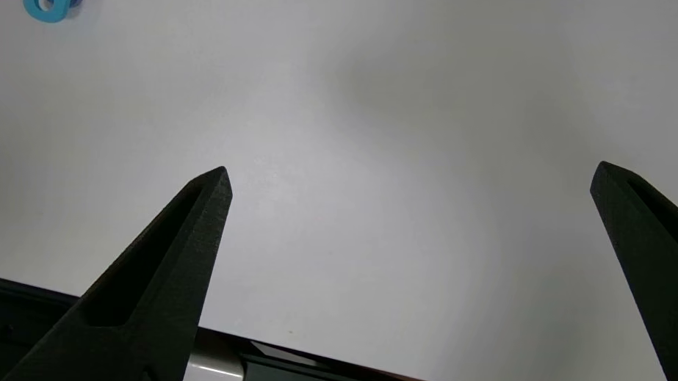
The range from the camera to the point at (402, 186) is 27.2 cm.
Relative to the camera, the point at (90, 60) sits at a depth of 26.3 cm.
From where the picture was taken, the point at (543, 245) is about 27.6 cm away.
